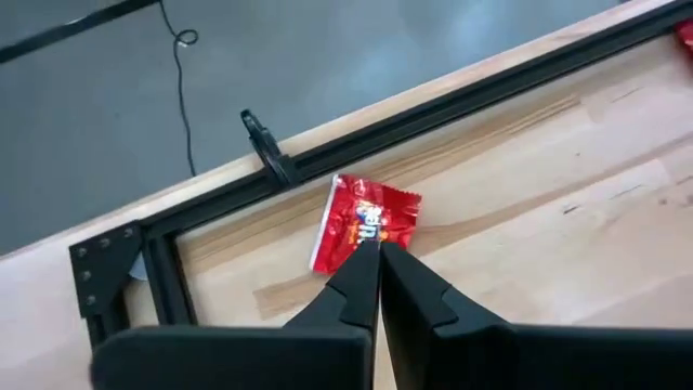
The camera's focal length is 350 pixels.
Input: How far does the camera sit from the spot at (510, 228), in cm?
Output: 29 cm.
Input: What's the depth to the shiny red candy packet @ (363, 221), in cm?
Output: 29 cm.
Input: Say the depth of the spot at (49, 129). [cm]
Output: 136 cm.
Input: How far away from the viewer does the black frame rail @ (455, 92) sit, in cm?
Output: 30 cm.
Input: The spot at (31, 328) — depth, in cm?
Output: 29 cm.
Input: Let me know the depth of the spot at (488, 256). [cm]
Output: 28 cm.
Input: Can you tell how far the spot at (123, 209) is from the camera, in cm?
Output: 31 cm.
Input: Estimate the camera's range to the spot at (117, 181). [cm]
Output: 128 cm.
